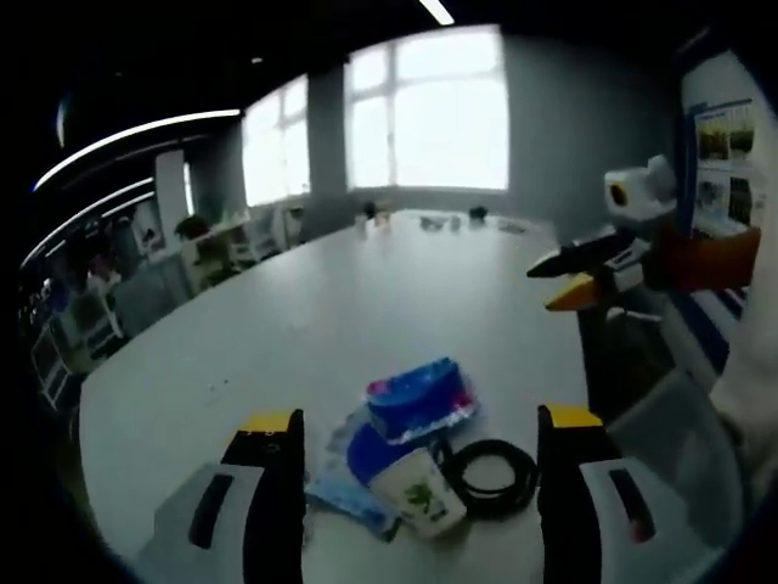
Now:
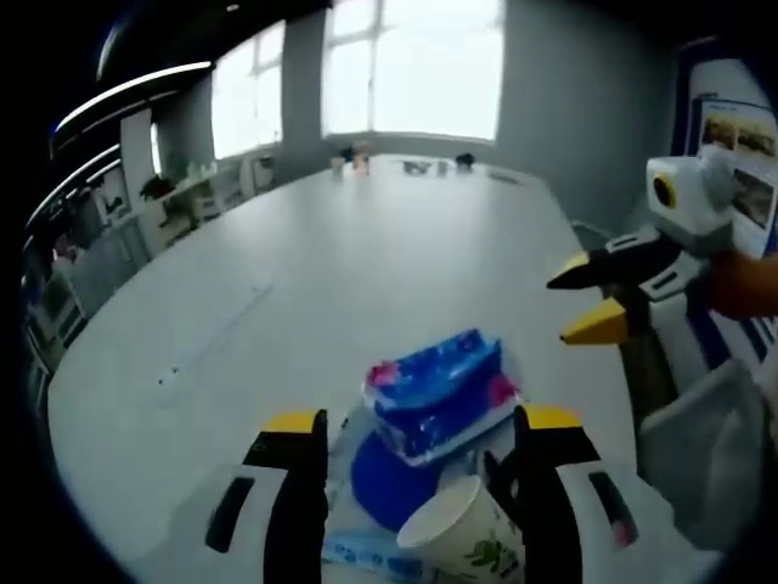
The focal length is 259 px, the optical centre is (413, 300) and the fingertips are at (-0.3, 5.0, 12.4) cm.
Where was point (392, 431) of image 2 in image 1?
[378, 421]
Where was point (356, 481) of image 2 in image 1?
[350, 455]
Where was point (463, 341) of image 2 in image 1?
[438, 364]
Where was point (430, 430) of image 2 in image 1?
[405, 421]
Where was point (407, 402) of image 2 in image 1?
[388, 401]
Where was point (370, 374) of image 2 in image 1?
[368, 386]
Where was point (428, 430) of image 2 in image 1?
[403, 421]
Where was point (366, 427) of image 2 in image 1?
[363, 419]
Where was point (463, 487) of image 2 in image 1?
[413, 453]
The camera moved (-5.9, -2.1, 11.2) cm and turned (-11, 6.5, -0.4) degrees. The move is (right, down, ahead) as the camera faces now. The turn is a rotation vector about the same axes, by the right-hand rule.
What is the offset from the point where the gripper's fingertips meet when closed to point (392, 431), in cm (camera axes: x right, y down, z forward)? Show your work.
Same point in image 1: (378, 421)
Lens distortion: small
With the camera's turn undone = (378, 421) rotated by (11, -6.5, 0.4) degrees = (350, 366)
Shift in y = 366 - 431 = -65 px
Pixels from centre = 366 - 300 = 66 px
Depth = (focal length × move down - pixels from centre × move ahead) / shift = (259 × (-2.1) - 66 × 11.2) / (-65) = (-543.9 - 739.2) / (-65) = -1283.1 / (-65) = 19.7 cm
Right of the camera ≈ -1.8 cm
Down from the camera ≈ 11.0 cm
From the fingertips = (right, down, depth) - fingertips = (-1.8, 11.0, 19.7) - (-0.3, 5.0, 12.4) = (-1.5, 6.0, 7.3) cm
Between the fingers? no
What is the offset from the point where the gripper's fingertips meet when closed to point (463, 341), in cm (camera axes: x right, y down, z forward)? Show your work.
Same point in image 1: (438, 364)
Lens distortion: small
With the camera's turn undone = (438, 364) rotated by (11, -6.5, 0.4) degrees = (408, 313)
Shift in x = 408 - 463 = -55 px
Pixels from centre = 408 - 413 = -5 px
Depth = (focal length × move right - pixels from centre × move ahead) / shift = (259 × (-5.9) - (-5) × 11.2) / (-55) = (-1528.1 - (-56)) / (-55) = -1472.1 / (-55) = 26.8 cm
Right of the camera ≈ 5.3 cm
Down from the camera ≈ 4.3 cm
From the fingertips = (right, down, depth) - fingertips = (5.3, 4.3, 26.8) - (-0.3, 5.0, 12.4) = (5.6, -0.7, 14.4) cm
Between the fingers? no
